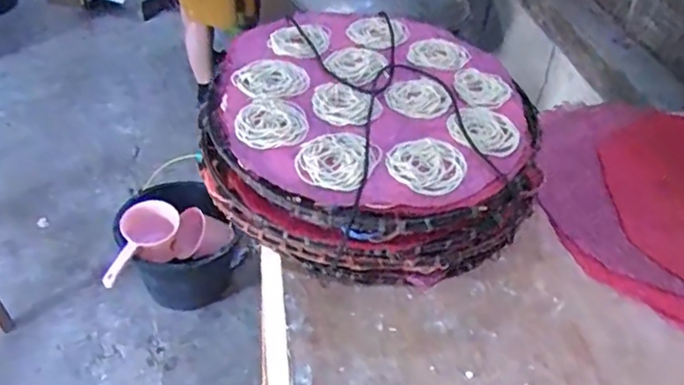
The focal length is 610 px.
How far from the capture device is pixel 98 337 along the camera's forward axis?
5.553 feet

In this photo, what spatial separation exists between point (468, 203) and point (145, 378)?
1309 millimetres

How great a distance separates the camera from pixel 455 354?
1.864ft

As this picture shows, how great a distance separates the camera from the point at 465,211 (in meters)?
0.56

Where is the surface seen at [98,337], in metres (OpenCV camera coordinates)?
(-0.666, 0.396, 1.692)

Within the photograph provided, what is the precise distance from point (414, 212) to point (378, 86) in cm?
18.9

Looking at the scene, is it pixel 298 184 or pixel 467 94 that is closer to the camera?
pixel 298 184

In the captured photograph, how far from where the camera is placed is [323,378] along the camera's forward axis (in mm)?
542

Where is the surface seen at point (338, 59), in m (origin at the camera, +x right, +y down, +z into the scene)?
(-0.003, -0.152, 0.703)

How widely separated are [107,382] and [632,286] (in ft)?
4.63

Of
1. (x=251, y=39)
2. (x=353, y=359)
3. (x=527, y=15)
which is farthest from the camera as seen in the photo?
(x=527, y=15)

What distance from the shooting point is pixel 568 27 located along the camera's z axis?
1.42m

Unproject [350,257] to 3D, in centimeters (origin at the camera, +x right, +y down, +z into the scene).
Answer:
(0.8, 6.1, 57.3)

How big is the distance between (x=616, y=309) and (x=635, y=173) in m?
0.26

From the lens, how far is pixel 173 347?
170.2 centimetres

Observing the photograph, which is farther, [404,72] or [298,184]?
[404,72]

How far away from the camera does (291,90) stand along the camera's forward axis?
665 mm

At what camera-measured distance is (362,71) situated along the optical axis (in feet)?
2.26

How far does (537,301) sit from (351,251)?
0.21m

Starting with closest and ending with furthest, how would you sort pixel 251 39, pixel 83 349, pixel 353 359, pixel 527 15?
pixel 353 359 < pixel 251 39 < pixel 527 15 < pixel 83 349

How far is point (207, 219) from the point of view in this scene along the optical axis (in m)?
1.75

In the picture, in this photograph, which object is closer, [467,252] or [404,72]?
[467,252]

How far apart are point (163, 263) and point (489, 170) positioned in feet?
3.92
